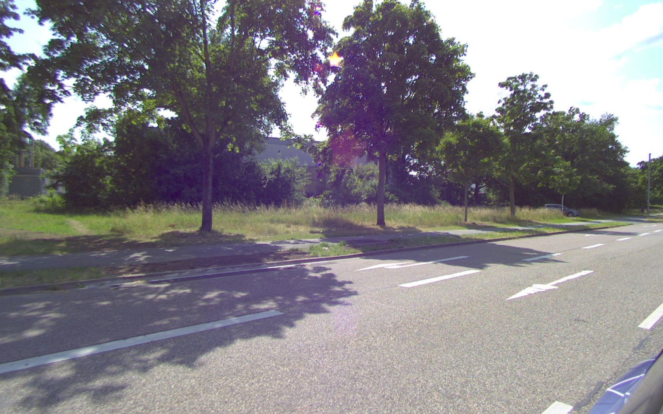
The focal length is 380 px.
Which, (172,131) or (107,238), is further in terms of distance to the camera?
(172,131)

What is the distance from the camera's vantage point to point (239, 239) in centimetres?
1358

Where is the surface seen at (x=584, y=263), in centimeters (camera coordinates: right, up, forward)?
(713, -153, 1086)

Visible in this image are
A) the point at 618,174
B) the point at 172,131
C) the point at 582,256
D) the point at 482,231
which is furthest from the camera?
the point at 618,174

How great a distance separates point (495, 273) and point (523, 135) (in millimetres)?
30465

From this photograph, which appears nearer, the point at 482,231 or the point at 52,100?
the point at 52,100

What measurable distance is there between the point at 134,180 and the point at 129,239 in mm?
15684

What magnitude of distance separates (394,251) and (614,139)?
57413 mm

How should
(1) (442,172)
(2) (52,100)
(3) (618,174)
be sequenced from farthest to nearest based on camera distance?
(3) (618,174), (1) (442,172), (2) (52,100)

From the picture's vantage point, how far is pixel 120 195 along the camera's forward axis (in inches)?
1016

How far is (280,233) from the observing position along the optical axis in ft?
51.6

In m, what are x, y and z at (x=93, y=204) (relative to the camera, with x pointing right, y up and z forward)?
(-18.36, 0.20, 28.34)

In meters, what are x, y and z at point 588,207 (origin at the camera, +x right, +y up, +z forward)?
(42.54, -0.05, 63.78)

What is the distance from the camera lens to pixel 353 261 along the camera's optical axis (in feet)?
33.4

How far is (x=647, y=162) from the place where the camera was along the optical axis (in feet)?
225

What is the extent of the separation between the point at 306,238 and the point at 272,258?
4.90 m

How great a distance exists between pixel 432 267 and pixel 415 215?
54.6 feet

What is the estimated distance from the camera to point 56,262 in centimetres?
820

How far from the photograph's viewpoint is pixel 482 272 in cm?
902

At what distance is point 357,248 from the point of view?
466 inches

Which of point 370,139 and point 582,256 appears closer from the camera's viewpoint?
point 582,256

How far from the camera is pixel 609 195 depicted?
64505 millimetres

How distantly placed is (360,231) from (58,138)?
25124 mm
